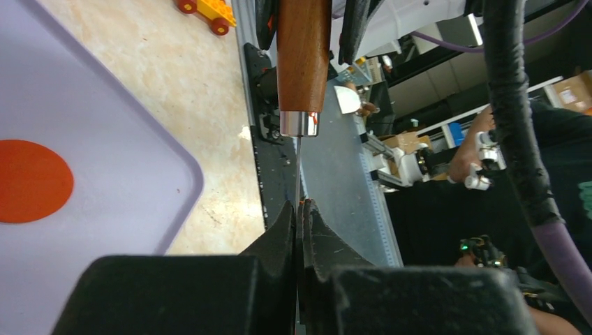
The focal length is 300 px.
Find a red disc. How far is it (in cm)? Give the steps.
Location: (35, 174)
Edges: (37, 144), (37, 219)
Span in the image = 219 - 144 = 75 px
Real span ≈ 6.0 cm
Distance from the camera = focal length * real span / span in the image = 300 * 6.0 / 75 = 24.0 cm
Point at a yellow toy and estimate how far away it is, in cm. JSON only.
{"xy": [218, 17], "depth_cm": 48.6}
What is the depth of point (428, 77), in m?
3.903
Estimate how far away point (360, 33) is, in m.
0.133
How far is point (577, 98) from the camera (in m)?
3.144
